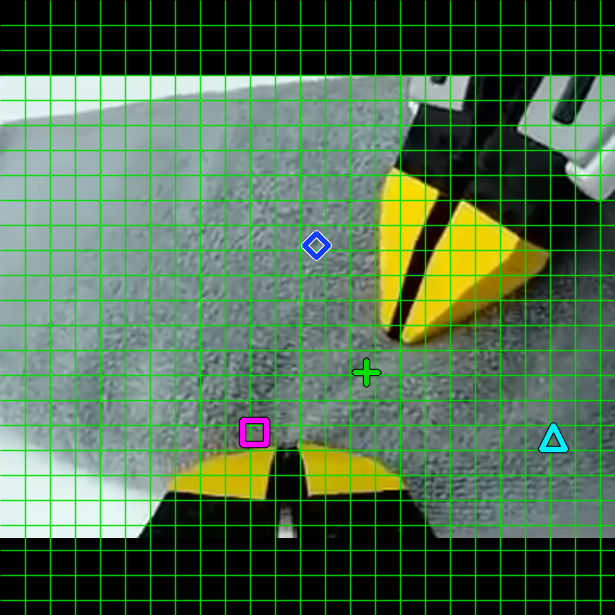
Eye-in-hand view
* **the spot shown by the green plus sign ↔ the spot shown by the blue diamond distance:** 0.050 meters
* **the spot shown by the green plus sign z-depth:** 0.129 meters
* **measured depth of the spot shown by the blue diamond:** 0.153 meters
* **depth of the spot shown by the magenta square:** 0.127 meters
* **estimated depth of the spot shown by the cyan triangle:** 0.109 meters
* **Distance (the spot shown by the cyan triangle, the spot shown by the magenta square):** 0.087 meters
